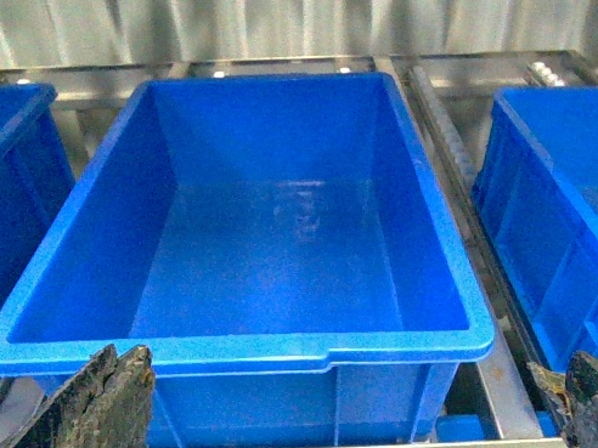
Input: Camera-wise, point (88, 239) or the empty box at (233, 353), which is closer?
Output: empty box at (233, 353)
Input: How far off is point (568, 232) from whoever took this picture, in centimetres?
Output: 44.3
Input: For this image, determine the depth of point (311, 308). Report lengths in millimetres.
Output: 568
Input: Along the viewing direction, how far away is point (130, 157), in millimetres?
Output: 602
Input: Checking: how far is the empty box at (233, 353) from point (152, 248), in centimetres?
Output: 37.5
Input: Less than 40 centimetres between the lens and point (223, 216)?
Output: No.
